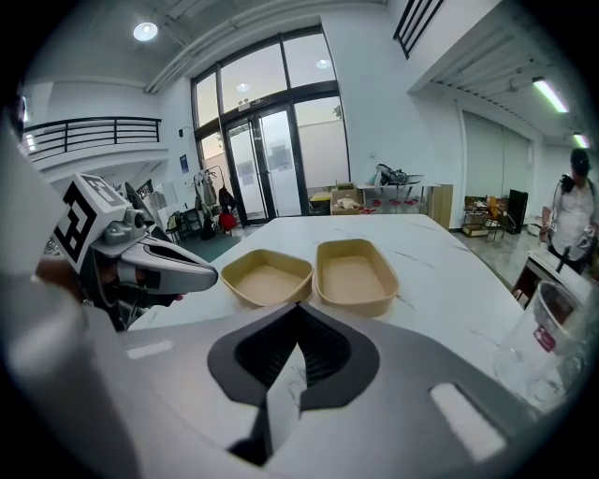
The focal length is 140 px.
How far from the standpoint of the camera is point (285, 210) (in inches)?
120.90

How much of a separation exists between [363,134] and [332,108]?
2.589ft

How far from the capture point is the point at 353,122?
6.217ft

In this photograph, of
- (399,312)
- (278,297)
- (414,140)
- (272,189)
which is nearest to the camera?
(399,312)

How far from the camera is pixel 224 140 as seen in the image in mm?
2577

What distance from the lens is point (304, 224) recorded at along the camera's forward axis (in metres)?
0.56

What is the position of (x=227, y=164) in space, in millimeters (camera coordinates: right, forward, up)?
(-1613, 2774, 1609)

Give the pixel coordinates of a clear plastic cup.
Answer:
(549, 331)

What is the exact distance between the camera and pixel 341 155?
2.35m

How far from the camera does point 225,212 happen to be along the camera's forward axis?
2.82m

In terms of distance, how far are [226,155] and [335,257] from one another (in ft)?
11.38

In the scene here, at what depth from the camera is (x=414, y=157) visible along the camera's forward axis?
5.973 feet

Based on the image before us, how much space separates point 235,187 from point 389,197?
307.4cm

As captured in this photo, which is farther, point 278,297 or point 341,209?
point 341,209

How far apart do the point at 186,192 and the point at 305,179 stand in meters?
3.08

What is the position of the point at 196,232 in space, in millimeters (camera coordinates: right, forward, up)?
(-2822, 3346, 96)

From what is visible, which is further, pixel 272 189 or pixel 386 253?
pixel 272 189

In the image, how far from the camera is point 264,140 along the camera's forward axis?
251.2 cm
